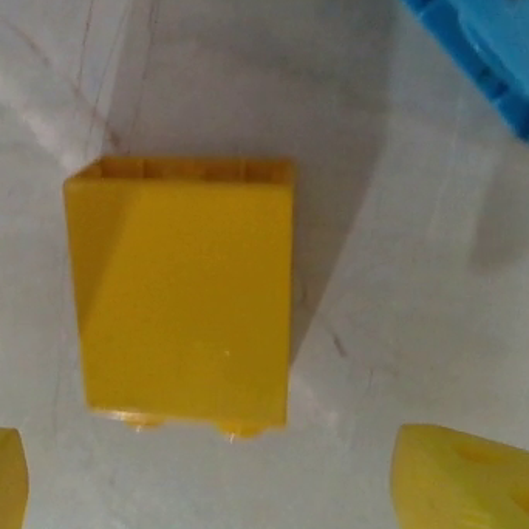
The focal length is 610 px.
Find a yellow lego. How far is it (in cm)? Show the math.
Position in the image: (181, 290)
Edges: (173, 419), (180, 158)
Apparent span = √((180 − 173)² + (419 − 158)²) = 261 px
Real span ≈ 4.0 cm
Distance from the camera = focal length × real span / apparent span = 610 × 4.0 / 261 = 9.3 cm
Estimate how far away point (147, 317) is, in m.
0.089
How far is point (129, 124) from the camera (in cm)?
9.6
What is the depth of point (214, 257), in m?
0.084
